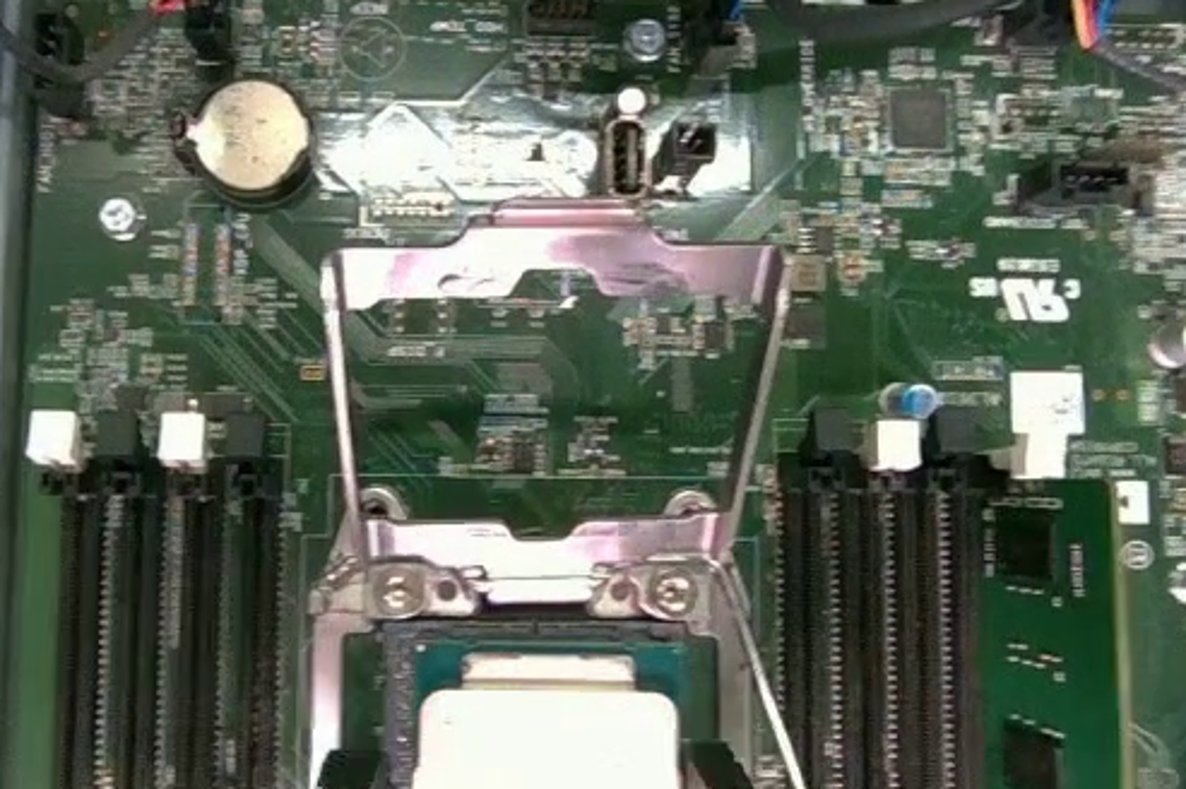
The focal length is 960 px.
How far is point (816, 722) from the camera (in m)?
0.165
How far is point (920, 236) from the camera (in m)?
0.176
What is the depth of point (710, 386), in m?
0.172
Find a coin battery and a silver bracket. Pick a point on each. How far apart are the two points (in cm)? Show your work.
Coin battery: at (251, 138), depth ≈ 16.7 cm
Silver bracket: at (530, 571), depth ≈ 16.4 cm
Difference in the image plane ≈ 8.9 cm
Depth difference = 16.7 - 16.4 = 0.3 cm
Straight-line distance = sqrt(difference in the image plane^2 + depth difference^2) = sqrt(8.9^2 + 0.3^2) = 8.9 cm
